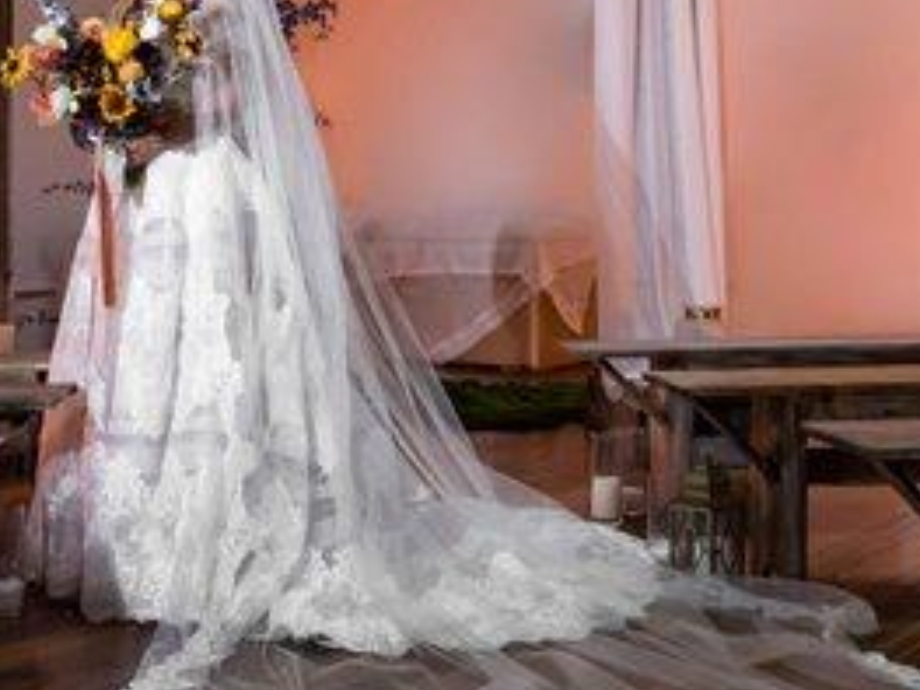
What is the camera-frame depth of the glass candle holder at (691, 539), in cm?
318.0
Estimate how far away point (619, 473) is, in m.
4.145
